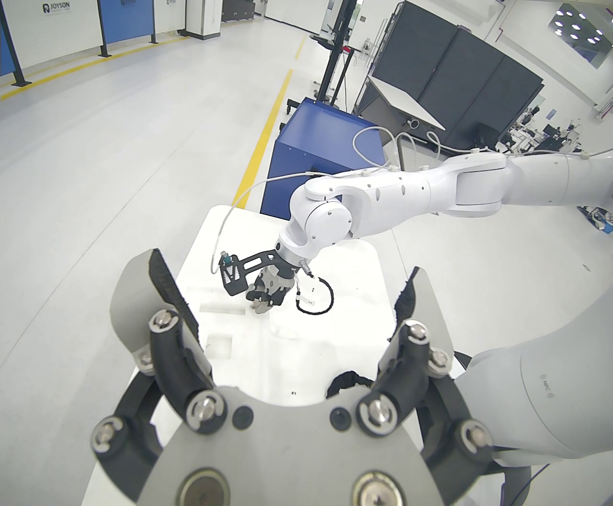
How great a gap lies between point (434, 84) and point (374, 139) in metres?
3.516

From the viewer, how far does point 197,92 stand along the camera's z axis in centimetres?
275.9

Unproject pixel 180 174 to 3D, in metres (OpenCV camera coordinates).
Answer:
(-0.867, -0.632, 1.734)

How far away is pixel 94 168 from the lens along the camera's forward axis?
1.522m

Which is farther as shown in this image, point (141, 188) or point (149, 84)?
point (149, 84)

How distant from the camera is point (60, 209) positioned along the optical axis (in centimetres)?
124.7

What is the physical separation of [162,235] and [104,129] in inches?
52.66

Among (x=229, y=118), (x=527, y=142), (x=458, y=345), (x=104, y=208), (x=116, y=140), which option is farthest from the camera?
(x=527, y=142)

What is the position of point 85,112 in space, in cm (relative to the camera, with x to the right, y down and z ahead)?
(-187.4, -130.3, 191.4)

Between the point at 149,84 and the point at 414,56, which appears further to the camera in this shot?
the point at 414,56

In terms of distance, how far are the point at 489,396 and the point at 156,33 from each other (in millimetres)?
6051

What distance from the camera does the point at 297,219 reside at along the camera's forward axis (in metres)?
0.380

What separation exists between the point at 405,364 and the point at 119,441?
91mm

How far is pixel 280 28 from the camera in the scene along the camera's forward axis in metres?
5.759

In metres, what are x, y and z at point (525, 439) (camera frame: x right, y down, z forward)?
(0.413, 0.324, 0.357)

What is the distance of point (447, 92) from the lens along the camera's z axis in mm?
3306

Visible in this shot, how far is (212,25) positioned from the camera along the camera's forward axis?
15.138 feet

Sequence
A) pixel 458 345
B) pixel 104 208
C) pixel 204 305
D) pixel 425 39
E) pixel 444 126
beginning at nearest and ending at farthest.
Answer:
1. pixel 204 305
2. pixel 104 208
3. pixel 458 345
4. pixel 425 39
5. pixel 444 126

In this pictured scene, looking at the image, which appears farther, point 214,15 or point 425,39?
point 214,15

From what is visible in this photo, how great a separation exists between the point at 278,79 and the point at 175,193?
3.455 m

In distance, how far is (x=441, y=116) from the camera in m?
3.565

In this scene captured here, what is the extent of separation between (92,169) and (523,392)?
2.302 m

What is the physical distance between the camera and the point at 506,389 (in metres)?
0.413
